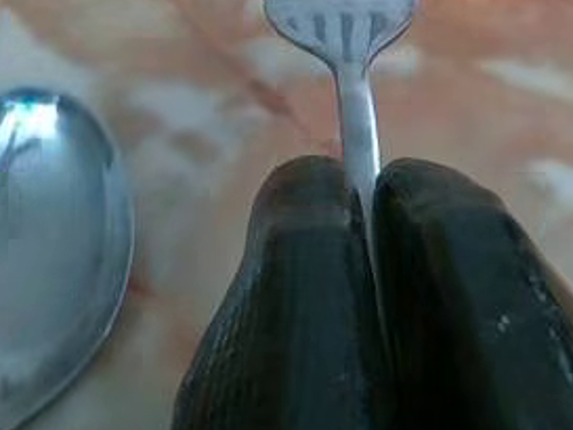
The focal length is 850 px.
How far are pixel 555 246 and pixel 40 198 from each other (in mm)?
92

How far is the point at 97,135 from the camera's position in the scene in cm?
15.5

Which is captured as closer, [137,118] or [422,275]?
[422,275]

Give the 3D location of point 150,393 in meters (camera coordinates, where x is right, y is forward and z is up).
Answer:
(-0.022, 0.141, -0.028)

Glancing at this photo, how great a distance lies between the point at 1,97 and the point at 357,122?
6.8cm

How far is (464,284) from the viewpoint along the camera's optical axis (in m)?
0.07

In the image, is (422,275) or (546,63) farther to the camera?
(546,63)

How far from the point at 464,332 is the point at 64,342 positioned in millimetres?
88

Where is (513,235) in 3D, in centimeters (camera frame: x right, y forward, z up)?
(2.0, 7.7, -0.2)

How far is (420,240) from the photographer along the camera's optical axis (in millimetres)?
78

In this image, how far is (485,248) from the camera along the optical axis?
2.92 inches

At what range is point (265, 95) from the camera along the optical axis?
0.18 metres

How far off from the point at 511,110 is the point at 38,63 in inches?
4.11

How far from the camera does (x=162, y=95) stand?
18.1cm

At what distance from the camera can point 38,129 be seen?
0.485ft

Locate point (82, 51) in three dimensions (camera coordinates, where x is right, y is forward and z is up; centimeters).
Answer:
(-4.7, 19.1, 3.8)

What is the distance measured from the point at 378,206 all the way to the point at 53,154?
2.85 inches

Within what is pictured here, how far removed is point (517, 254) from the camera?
7.4cm

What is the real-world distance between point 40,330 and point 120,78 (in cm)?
6.8

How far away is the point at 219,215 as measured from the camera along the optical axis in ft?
0.53
